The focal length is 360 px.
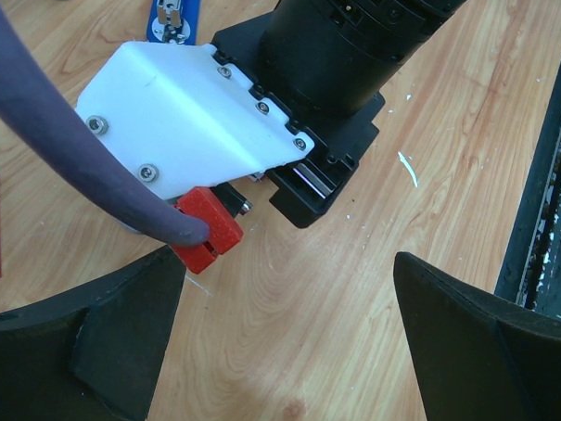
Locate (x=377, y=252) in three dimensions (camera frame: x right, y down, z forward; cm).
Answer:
(7.6, 3.3, 28.1)

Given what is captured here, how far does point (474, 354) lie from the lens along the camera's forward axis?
0.082m

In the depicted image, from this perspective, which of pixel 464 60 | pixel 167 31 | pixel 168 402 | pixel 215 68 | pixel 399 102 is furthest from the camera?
pixel 464 60

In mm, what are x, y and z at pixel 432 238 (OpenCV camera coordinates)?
(125, 23, 295)

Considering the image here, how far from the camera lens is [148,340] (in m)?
0.115

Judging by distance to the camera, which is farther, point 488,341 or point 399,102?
point 399,102

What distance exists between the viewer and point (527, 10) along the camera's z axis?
39.8 centimetres

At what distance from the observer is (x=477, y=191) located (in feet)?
1.041

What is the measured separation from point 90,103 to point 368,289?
8.87 inches

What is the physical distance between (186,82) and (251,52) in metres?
0.053

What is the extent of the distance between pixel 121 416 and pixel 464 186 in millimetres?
309

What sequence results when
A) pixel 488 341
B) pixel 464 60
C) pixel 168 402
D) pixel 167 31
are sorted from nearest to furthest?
pixel 488 341 < pixel 168 402 < pixel 167 31 < pixel 464 60

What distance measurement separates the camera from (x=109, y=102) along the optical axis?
0.337 ft

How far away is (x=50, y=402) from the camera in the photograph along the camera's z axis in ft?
0.233

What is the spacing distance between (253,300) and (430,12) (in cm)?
19.7

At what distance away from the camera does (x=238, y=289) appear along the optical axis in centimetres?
25.1

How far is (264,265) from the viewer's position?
10.21 inches

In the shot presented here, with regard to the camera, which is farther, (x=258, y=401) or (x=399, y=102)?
(x=399, y=102)

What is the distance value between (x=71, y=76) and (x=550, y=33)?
1.593 ft

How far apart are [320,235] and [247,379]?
0.369 feet

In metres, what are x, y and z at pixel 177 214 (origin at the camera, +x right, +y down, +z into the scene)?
(-0.022, 0.001, 0.080)

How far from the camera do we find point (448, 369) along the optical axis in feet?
0.312

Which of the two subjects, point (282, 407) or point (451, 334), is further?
point (282, 407)
